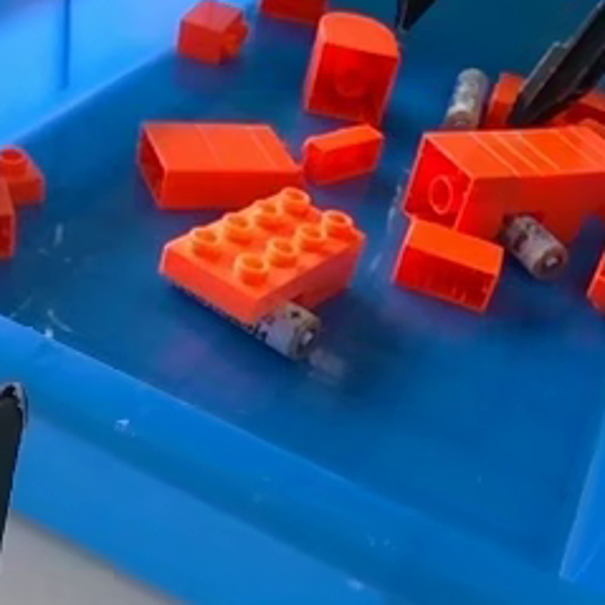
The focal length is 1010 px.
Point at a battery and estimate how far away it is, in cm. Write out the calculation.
Location: (537, 251)
Endpoints: (504, 221), (561, 272)
Span in pixels = sqrt((561 - 504)^2 + (272 - 221)^2) = 76 px
Physical span ≈ 2.5 cm
Depth = focal length * physical span / span in pixels = 1010 * 2.5 / 76 = 33.2 cm
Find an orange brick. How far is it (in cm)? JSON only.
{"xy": [279, 251], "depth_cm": 26.7}
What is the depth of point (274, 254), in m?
0.266
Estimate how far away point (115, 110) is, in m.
0.358
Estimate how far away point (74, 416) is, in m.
0.165
